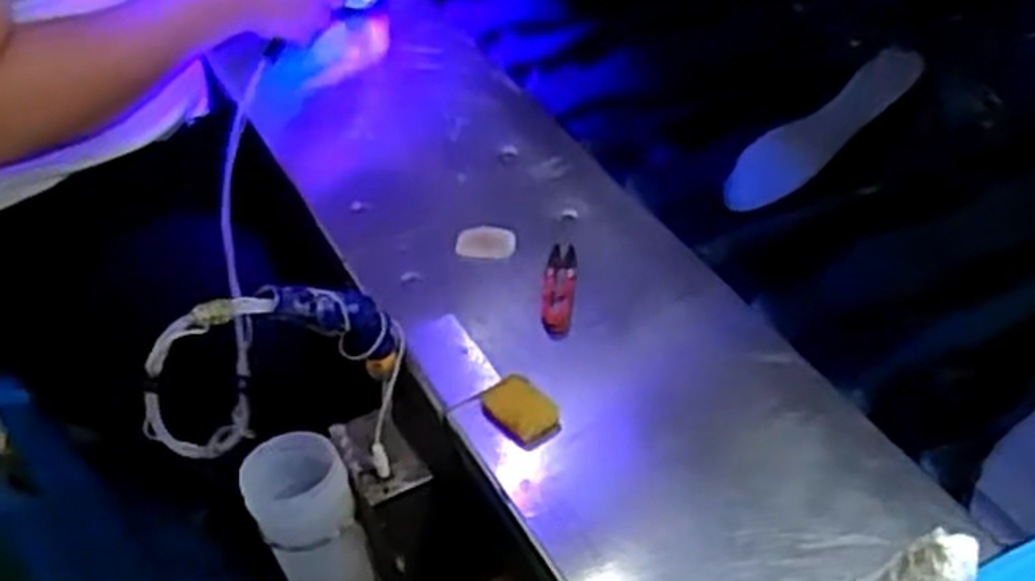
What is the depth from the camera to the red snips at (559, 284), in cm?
79.7
